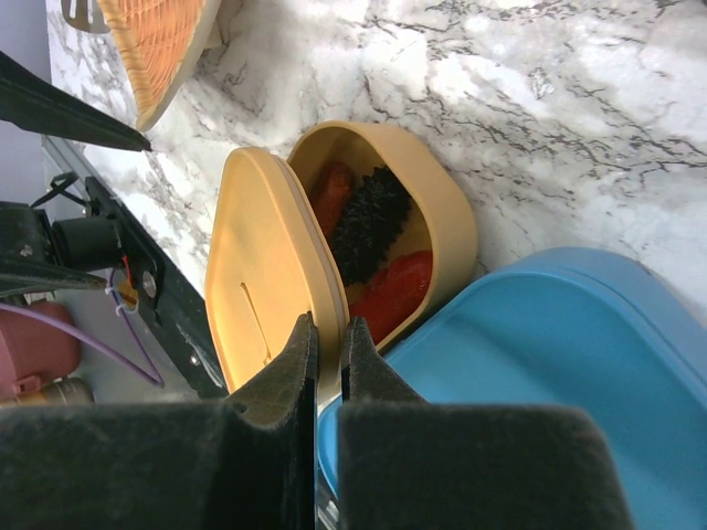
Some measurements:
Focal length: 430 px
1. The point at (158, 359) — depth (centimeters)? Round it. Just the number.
52
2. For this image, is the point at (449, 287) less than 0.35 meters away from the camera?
yes
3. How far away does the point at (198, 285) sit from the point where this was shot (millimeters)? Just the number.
412
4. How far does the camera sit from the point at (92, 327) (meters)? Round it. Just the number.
0.70
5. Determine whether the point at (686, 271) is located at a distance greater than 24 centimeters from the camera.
no
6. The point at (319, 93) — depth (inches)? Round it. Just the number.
10
